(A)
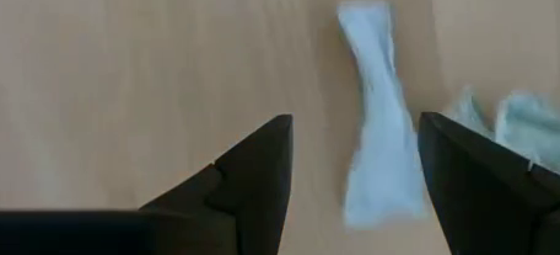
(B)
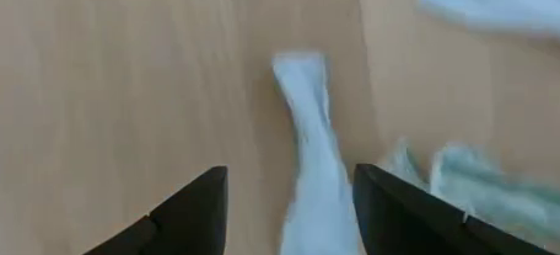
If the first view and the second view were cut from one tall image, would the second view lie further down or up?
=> Up.
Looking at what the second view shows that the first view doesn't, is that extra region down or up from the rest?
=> Up.
